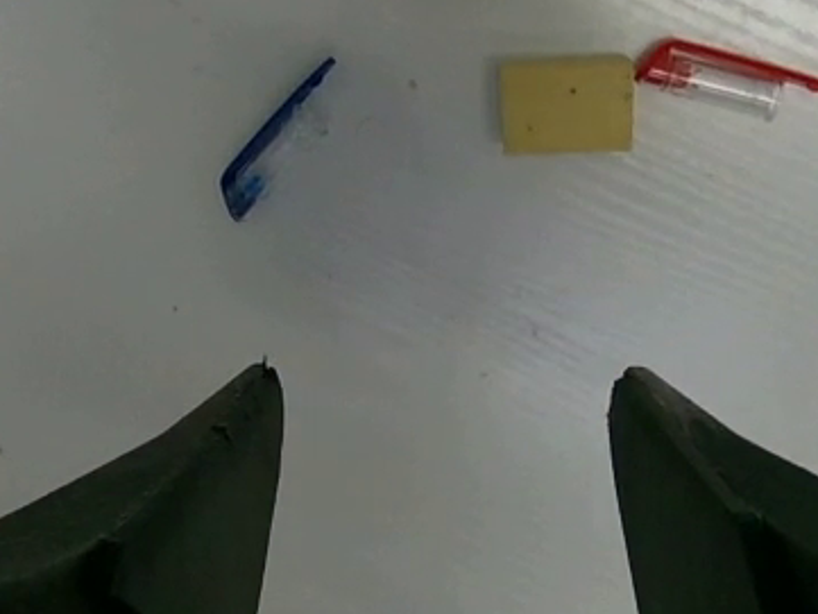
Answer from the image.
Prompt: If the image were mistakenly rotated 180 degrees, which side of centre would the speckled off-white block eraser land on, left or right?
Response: left

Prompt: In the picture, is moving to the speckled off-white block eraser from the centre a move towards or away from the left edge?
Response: away from

